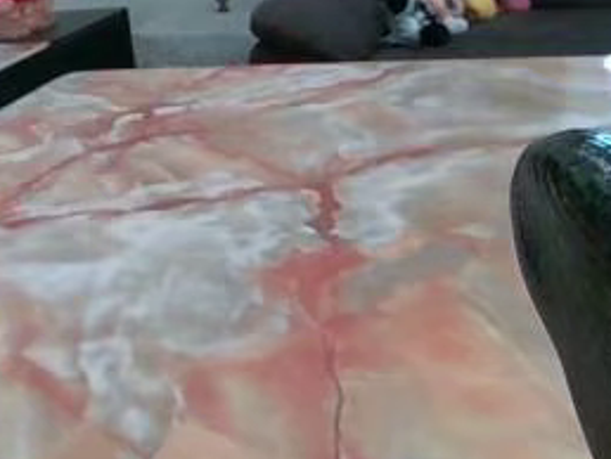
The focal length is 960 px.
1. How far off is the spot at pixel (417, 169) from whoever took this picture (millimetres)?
621 mm
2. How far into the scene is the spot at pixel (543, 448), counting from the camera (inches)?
14.0 in
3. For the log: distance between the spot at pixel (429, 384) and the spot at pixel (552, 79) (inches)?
17.6 in
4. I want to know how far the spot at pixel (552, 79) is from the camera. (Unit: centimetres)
78.1 cm
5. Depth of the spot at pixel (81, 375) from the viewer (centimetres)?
41.3 cm
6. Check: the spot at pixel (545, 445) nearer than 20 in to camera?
Yep
